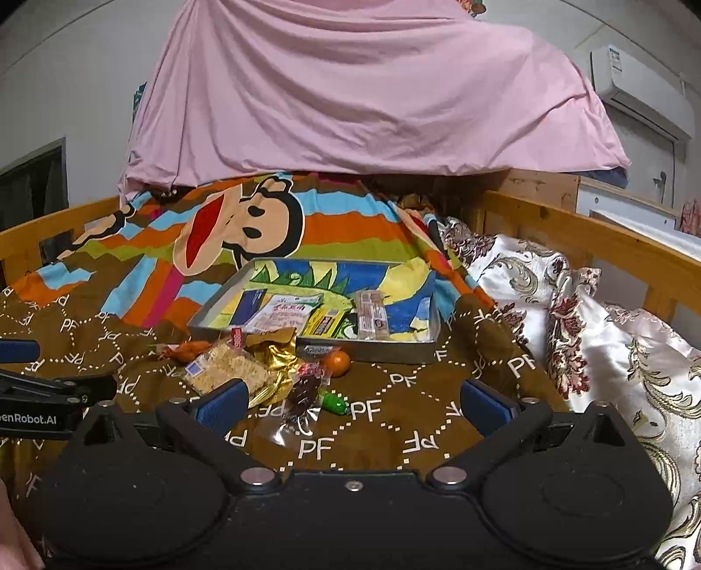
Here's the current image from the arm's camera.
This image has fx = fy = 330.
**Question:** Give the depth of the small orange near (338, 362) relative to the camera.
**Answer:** Roughly 382mm.

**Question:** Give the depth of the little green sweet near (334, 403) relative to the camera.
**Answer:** Roughly 326mm.

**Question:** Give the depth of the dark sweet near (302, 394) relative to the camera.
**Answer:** Roughly 326mm.

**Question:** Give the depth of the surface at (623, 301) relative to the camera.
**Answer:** Roughly 338mm.

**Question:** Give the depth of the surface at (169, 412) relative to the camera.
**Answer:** Roughly 76mm.

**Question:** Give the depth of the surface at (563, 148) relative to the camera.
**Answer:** Roughly 641mm.

